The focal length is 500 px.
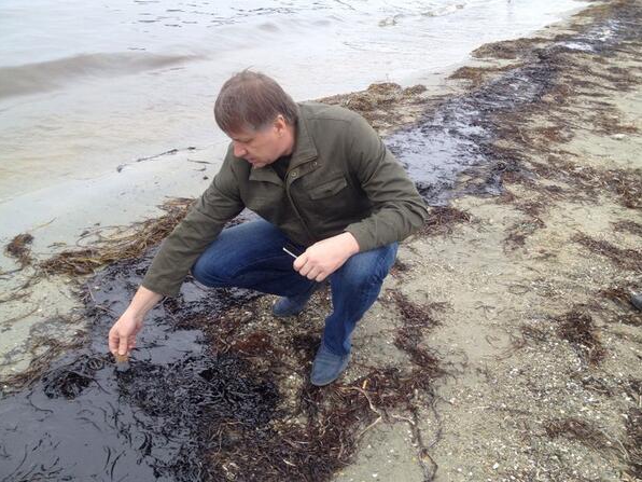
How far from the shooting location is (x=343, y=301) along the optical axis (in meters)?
2.44

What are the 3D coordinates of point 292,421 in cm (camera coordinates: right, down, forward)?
(-14, 89, 247)

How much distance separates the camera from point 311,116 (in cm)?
225

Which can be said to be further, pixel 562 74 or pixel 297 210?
pixel 562 74

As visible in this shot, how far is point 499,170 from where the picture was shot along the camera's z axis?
526cm

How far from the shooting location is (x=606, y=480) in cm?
220

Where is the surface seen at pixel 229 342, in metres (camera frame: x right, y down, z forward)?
(-0.54, 0.60, 2.94)

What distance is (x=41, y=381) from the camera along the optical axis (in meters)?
2.60

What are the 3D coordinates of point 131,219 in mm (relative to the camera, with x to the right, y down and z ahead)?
(-1606, -183, 4242)

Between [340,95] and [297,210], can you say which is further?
[340,95]

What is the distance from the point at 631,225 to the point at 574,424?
251cm

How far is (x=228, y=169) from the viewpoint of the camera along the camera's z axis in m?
2.36

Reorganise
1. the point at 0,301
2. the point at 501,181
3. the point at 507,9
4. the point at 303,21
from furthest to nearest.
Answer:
the point at 507,9 → the point at 303,21 → the point at 501,181 → the point at 0,301

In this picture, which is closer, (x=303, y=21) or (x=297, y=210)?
(x=297, y=210)

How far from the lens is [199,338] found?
2.97 meters

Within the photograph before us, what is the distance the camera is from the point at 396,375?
276 cm

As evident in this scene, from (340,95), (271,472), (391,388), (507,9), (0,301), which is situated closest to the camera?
(271,472)

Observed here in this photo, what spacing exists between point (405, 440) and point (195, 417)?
1.03 meters

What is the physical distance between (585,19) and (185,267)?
18651 mm

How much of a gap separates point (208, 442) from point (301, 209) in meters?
1.18

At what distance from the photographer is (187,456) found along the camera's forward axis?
2266 millimetres

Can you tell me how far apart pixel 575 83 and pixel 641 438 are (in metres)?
7.76

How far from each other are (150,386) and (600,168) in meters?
4.97
